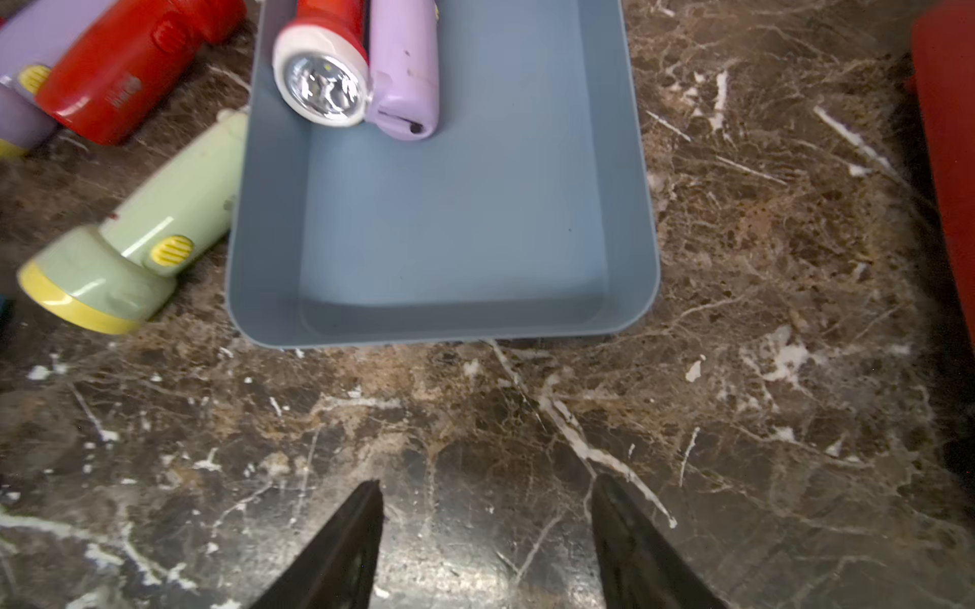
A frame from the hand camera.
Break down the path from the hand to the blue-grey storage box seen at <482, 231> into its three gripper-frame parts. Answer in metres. left by 0.004 m; up by 0.035 m; forward by 0.125 m
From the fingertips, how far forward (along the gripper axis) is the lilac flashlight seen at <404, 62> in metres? 0.138 m
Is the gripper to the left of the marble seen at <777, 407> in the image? yep
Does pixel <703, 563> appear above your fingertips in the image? nope
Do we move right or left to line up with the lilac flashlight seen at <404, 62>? left
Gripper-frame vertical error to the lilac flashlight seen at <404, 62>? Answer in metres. up by 0.112 m
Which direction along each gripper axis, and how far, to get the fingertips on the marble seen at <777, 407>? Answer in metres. right by 0.143 m; down by 0.031 m; forward by 0.068 m
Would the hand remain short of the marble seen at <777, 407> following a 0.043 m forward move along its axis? yep
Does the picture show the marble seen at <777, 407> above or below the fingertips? above
